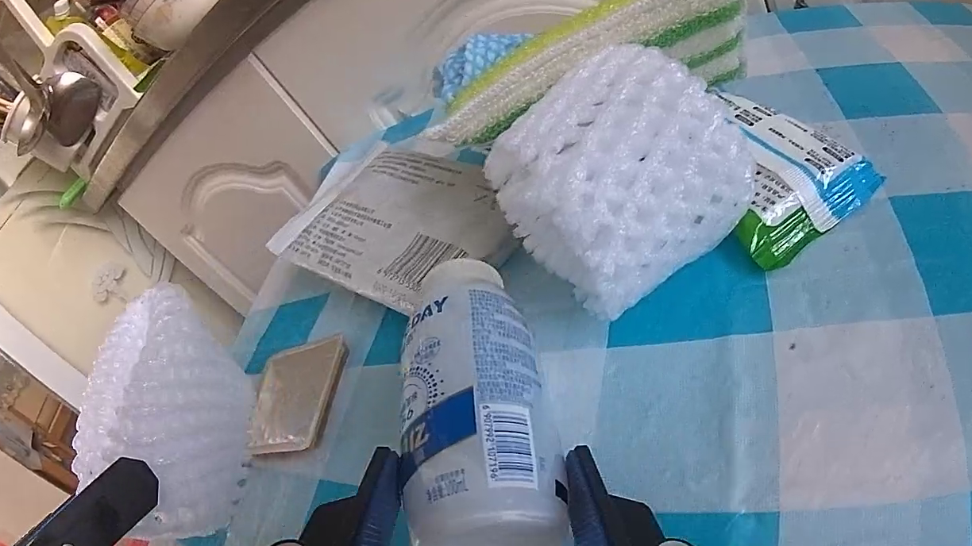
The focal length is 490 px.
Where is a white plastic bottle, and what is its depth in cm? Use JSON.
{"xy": [478, 417], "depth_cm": 11.1}
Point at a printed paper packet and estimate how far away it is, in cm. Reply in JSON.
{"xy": [399, 226], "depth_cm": 22.2}
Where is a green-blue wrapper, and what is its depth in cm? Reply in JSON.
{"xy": [804, 194], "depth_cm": 14.1}
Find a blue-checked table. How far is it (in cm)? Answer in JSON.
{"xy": [883, 417], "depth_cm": 10.0}
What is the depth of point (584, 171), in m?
0.123
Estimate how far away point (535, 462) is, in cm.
10.7
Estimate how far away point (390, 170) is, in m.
0.252
